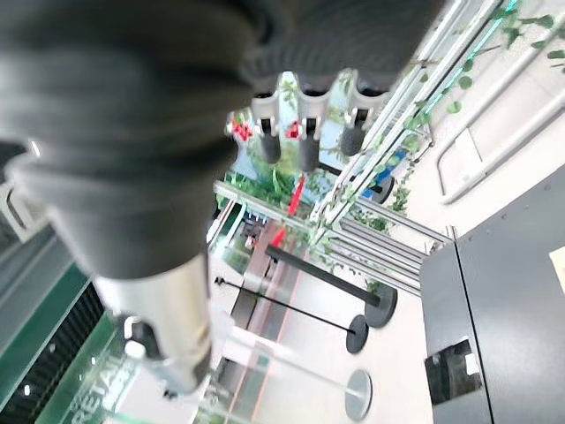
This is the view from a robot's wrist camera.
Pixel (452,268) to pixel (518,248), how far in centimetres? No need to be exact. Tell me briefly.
Somewhere around 15 cm.
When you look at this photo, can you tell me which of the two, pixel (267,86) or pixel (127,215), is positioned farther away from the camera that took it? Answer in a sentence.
That's pixel (267,86).
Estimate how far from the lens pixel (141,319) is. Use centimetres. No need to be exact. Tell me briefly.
Estimated at 8 cm.
